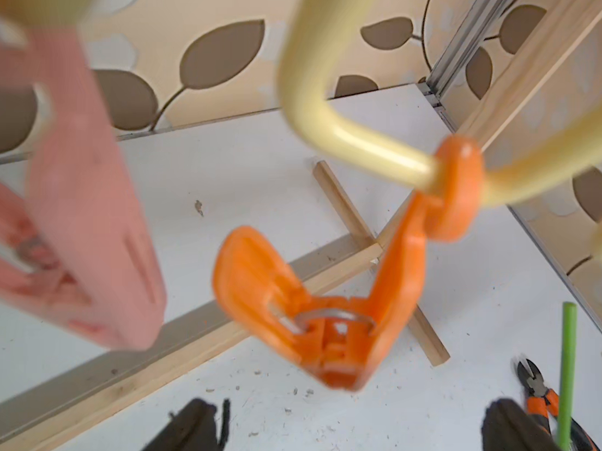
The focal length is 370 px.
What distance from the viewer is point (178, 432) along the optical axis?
86mm

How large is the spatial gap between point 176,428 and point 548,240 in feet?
2.284

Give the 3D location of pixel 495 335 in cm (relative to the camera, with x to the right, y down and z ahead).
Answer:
(25.1, 13.2, 44.0)

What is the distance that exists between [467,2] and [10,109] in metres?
0.612

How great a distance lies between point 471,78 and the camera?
2.093 feet

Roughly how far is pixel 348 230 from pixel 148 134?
0.886 ft

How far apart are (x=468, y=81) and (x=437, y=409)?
1.789 feet

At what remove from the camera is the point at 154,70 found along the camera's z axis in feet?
1.377

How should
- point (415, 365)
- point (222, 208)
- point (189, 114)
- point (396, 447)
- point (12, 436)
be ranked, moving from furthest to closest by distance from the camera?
point (189, 114) > point (222, 208) > point (415, 365) > point (396, 447) > point (12, 436)

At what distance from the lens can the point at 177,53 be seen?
16.27 inches

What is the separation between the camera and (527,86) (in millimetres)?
213

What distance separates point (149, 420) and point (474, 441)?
1.050ft

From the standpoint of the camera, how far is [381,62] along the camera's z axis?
1.896 ft

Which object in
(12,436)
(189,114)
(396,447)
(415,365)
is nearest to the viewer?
(12,436)

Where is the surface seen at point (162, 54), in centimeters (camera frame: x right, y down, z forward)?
(-14.3, -17.1, 40.8)

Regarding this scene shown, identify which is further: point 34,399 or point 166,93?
point 166,93

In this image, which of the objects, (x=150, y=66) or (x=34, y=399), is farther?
(x=150, y=66)

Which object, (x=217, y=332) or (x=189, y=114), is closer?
(x=217, y=332)

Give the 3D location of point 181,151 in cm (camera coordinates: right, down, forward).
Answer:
(-13.9, -8.4, 46.1)

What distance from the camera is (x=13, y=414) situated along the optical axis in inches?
12.60

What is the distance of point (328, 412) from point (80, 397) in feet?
0.690

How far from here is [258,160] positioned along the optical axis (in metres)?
0.481

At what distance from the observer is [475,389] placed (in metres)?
0.403
